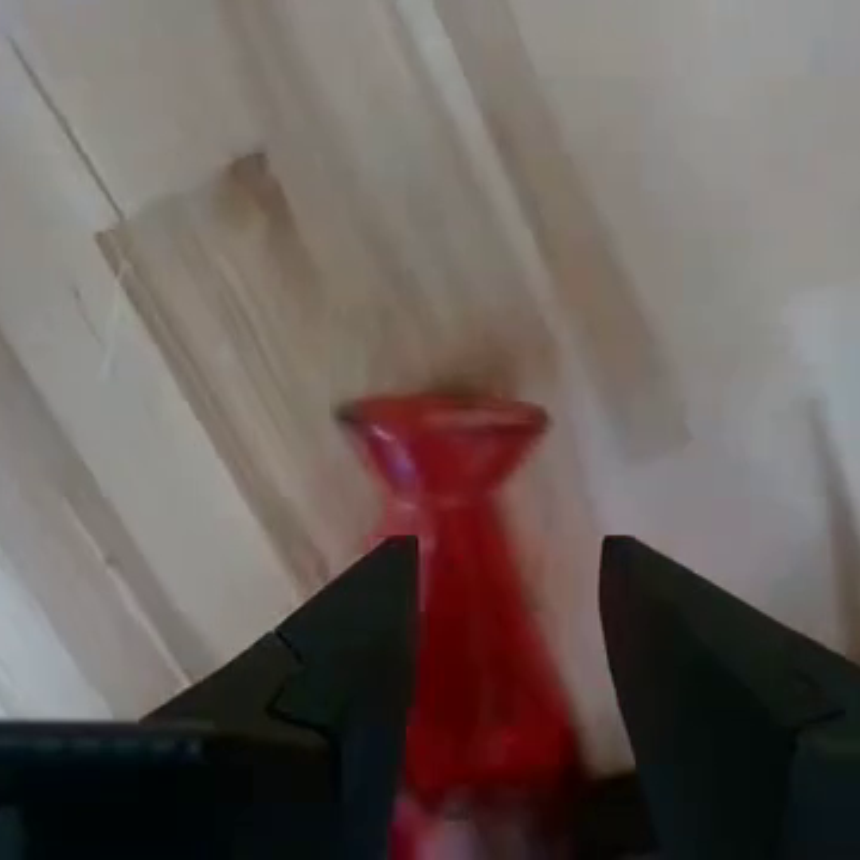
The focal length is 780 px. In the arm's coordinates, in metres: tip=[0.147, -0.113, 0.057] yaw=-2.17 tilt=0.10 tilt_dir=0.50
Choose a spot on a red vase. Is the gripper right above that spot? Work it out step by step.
Red vase: pixel (447, 443)
Going straight down, the gripper lands at: (522, 441)
Gap right in the image ≈ -0.015 m
Gap up in the image ≈ 0.004 m
Image right, in the arm's axes = (cos(yaw), sin(yaw)) = (cos(-2.17), sin(-2.17)) = (-0.564, -0.826)
Image up, in the arm's axes = (-sin(yaw), cos(yaw)) = (0.826, -0.564)
Move = gap right · image right + gap up · image up = -0.015 · (-0.564, -0.826) + 0.004 · (0.826, -0.564) = (0.012, 0.010) m
New position = tip + move = (0.147, -0.113) + (0.012, 0.010) = (0.159, -0.103) m
Length of the move = √(0.012² + 0.010²) = 0.016 m
Lined up (within 0.02 m)? 0.016 < 0.02, so yes
